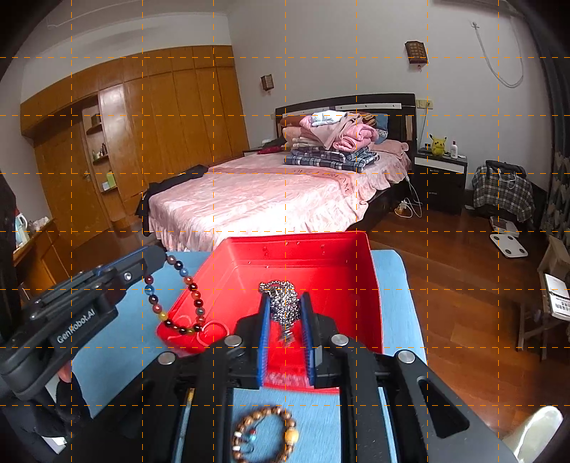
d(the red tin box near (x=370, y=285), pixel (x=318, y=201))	76.0 cm
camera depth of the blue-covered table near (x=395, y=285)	31.4 cm
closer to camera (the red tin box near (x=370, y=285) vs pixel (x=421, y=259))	the red tin box near (x=370, y=285)
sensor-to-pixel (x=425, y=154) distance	142.1 cm
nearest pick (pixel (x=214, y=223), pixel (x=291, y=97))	pixel (x=214, y=223)
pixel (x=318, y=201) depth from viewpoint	97.5 cm
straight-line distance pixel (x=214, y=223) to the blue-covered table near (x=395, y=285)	62.8 cm
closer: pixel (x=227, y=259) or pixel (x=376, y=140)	pixel (x=227, y=259)
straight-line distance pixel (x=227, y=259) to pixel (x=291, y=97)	292.6 cm
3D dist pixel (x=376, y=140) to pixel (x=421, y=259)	82.3 cm
